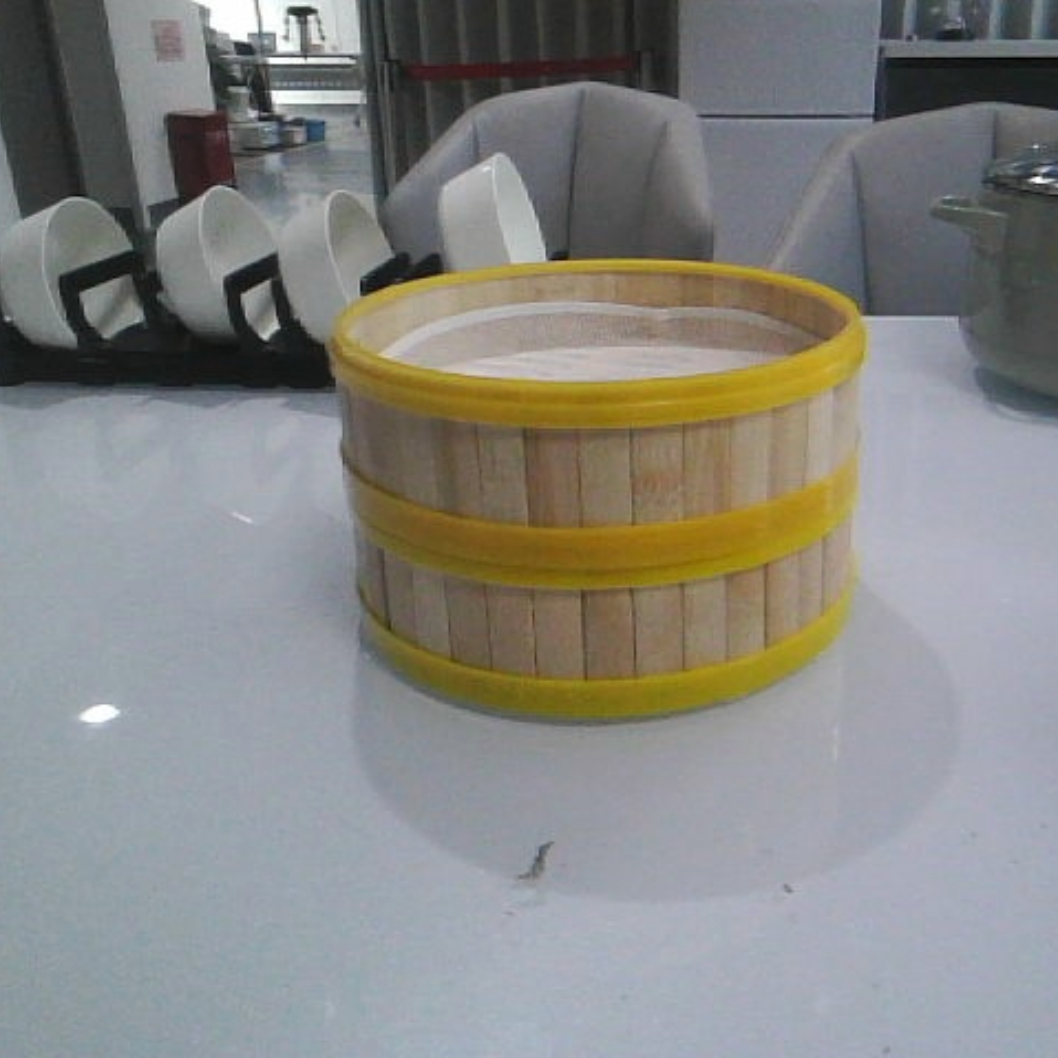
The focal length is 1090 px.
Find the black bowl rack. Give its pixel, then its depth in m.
(118, 328), 0.848 m
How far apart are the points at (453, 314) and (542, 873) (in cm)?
29.1
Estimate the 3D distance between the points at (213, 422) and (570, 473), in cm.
45.5
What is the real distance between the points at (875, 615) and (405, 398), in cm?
22.4
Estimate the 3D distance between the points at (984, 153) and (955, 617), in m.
0.789
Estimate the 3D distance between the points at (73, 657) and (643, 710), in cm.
24.0
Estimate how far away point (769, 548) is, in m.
0.398
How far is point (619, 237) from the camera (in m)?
1.537
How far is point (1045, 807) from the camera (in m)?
0.360
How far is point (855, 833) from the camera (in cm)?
34.9
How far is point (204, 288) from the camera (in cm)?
75.1
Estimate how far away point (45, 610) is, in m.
0.485
